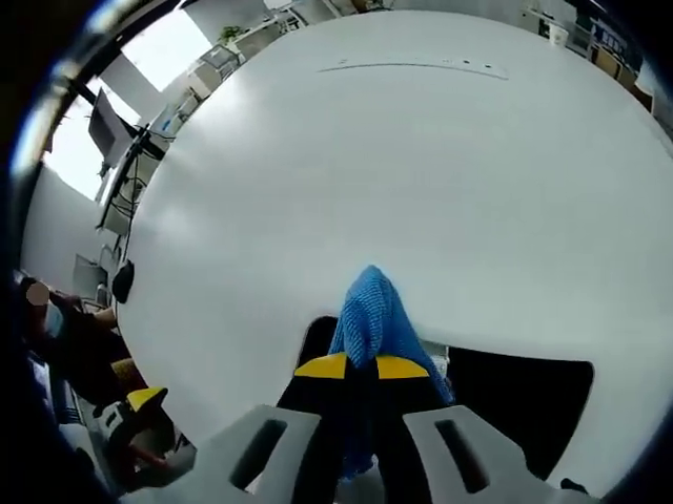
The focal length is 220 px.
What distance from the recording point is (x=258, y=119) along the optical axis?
265 millimetres

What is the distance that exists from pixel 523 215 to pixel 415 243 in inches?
3.67

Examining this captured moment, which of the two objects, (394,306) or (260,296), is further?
(260,296)

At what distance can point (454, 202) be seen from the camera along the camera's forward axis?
149mm

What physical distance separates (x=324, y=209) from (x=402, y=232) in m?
0.066

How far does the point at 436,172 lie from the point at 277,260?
149mm

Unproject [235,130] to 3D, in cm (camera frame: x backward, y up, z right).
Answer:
(-27.8, 19.8, -18.1)

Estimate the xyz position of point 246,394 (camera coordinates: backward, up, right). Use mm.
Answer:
(-145, -119, -86)

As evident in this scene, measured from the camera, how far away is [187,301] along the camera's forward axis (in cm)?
19.4

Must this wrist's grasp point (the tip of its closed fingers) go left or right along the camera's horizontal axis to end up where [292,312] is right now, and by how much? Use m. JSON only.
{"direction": "left", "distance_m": 0.052}

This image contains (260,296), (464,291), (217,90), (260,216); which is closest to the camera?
(464,291)

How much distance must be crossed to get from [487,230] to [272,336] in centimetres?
17.8

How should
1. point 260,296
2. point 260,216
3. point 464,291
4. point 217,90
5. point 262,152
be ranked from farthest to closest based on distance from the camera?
point 217,90, point 262,152, point 260,216, point 260,296, point 464,291

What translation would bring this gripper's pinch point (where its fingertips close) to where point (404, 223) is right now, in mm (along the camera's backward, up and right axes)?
(-27, 78, 29)

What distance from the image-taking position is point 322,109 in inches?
8.87

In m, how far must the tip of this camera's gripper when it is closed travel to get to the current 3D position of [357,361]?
0.036

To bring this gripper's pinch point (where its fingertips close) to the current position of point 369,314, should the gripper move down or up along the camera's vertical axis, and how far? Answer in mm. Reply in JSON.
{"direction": "up", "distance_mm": 27}

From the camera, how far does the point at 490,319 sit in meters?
0.118

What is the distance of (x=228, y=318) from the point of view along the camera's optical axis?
0.171 meters

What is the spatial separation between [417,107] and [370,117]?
5.3 cm

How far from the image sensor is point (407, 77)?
0.698ft

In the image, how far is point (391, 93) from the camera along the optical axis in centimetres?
20.6

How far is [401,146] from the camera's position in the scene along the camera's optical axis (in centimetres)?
17.7

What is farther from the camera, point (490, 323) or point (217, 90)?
point (217, 90)

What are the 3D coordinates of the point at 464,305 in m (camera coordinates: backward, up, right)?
(-0.126, -0.033, 0.075)

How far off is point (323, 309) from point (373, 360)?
64mm

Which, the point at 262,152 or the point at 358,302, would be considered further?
the point at 262,152
